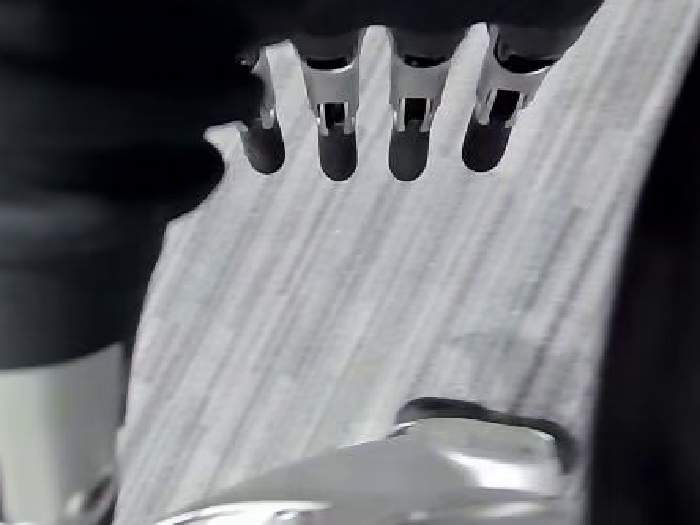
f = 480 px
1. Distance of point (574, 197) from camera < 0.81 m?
Yes
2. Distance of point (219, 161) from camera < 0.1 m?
Yes
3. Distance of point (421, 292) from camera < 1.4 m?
Yes
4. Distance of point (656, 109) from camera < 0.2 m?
No
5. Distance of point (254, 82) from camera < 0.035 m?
No
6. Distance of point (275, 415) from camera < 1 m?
Yes
